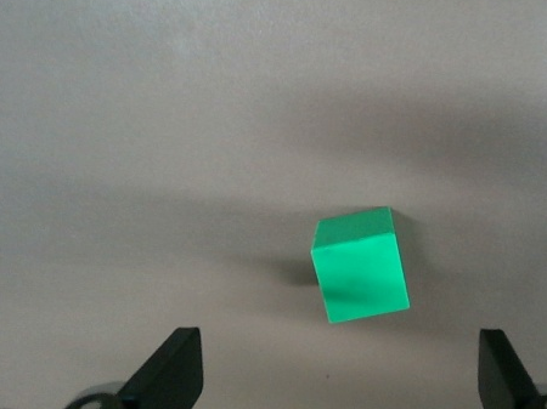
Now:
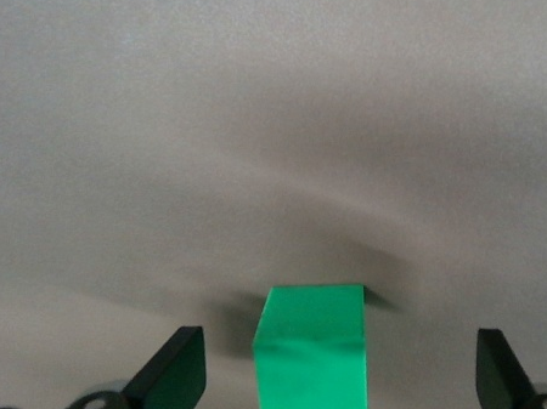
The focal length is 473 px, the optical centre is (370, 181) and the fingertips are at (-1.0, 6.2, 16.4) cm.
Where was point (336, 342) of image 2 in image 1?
[374, 241]
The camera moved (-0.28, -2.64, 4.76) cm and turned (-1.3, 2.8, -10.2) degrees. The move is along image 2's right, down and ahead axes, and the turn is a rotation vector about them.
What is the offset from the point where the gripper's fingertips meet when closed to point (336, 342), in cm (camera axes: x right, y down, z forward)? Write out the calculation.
Same point in image 1: (374, 241)
Lens distortion: small
Without the rotation = (374, 241) rotated by (1.3, -2.8, 10.2) degrees = (341, 228)
Disparity in y = 228 - 342 = -114 px
Pixels from centre = 228 - 181 = 47 px
Depth = (focal length * move down - pixels from centre * move ahead) / disparity = (473 * (-2.64) - 47 * 4.76) / (-114) = (-1248.72 - 223.72) / (-114) = -1472.44 / (-114) = 12.9 cm
Right of the camera = (x - centre x) * depth / focal length = (336 - 370) * 12.9 / 473 = -0.9 cm
Down from the camera = (y - centre y) * depth / focal length = (342 - 181) * 12.9 / 473 = 4.4 cm
From the fingertips = (right, down, depth) - fingertips = (-0.9, 4.4, 12.9) - (-1.0, 6.2, 16.4) = (0.1, -1.8, -3.5) cm
Between the fingers? no
